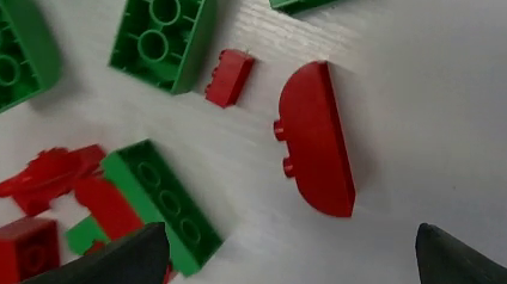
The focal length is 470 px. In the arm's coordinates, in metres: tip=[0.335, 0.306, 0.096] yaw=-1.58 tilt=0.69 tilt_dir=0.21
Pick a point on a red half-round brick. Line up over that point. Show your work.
Red half-round brick: at (317, 140)
Spot straight below the gripper: (313, 202)
Offset right in the image: about 0.002 m
Offset up in the image: about 0.026 m
Image right, in the arm's axes = (cos(yaw), sin(yaw)) = (cos(-1.58), sin(-1.58)) = (-0.009, -1.000)
Image up, in the arm's axes = (-sin(yaw), cos(yaw)) = (1.000, -0.009)
Move = offset right * image right + offset up * image up = 0.002 * (-0.009, -1.000) + 0.026 * (1.000, -0.009) = (0.026, -0.002) m
Goal = tip + move = (0.335, 0.306) + (0.026, -0.002) = (0.361, 0.304) m
Length of the move = sqrt(0.026^2 + (-0.002)^2) = 0.026 m
Already lined up (within 0.02 m)? 0.026 >= 0.02, so no
